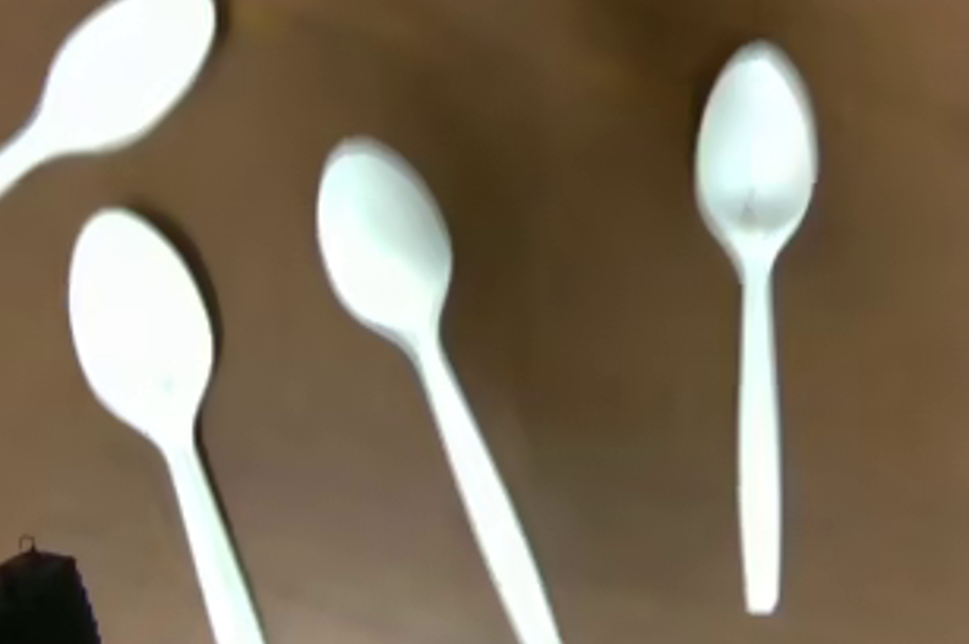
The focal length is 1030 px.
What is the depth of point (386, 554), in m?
0.30
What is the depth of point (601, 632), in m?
0.30
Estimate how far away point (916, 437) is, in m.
0.32
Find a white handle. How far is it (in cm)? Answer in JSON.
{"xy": [490, 509], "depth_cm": 30.2}
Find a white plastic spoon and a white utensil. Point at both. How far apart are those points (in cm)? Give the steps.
White plastic spoon: at (755, 140), depth ≈ 32.2 cm
White utensil: at (130, 55), depth ≈ 31.7 cm
Gap across the image ≈ 19.6 cm
Depth gap = 32.2 − 31.7 = 0.5 cm
Total distance = √(gap across the image² + depth gap²) = √(19.6² + 0.5²) = 19.6 cm
